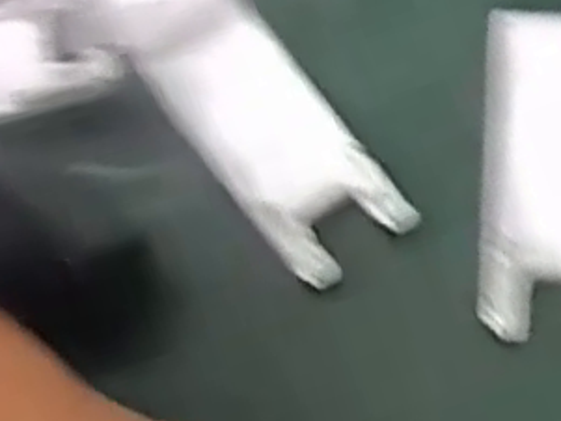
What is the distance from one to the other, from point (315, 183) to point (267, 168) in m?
0.017

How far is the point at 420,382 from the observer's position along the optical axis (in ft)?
1.142

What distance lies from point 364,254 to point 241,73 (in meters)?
0.077

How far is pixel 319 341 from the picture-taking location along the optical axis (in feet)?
1.165

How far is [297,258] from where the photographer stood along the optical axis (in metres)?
0.361

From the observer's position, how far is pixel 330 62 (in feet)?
1.430

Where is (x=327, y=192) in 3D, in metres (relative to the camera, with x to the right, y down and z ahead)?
(0.015, -0.006, 0.368)

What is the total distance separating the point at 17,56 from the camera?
1.276 feet

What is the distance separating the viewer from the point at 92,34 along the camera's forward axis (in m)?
0.395

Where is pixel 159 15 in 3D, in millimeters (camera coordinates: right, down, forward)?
(-40, -66, 396)

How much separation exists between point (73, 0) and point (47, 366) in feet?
0.427

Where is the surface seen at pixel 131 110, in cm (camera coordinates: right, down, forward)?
(-4.7, -3.2, 37.8)

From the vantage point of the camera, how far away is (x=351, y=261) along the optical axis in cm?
35.8

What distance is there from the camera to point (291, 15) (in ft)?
1.392

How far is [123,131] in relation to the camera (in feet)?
1.253

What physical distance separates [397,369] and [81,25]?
0.156 m

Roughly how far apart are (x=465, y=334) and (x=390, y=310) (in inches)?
0.94
